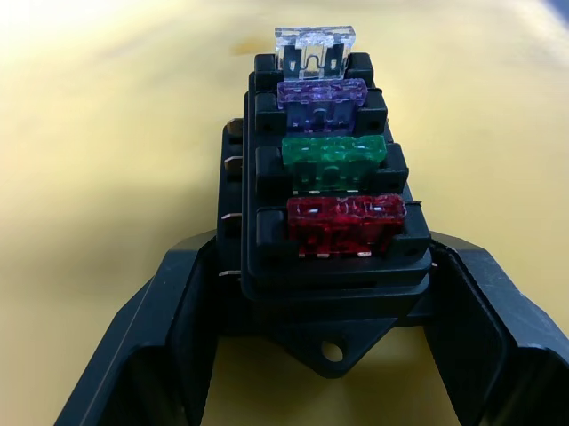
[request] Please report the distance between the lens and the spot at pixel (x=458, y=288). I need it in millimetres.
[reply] 72mm
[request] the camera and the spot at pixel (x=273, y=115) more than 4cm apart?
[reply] Yes
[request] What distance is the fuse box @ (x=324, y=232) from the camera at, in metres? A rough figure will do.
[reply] 0.07m
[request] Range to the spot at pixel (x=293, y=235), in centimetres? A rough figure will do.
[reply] 7cm
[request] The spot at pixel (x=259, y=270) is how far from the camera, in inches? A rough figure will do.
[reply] 3in
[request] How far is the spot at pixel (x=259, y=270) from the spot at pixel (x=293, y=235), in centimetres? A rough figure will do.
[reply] 1cm
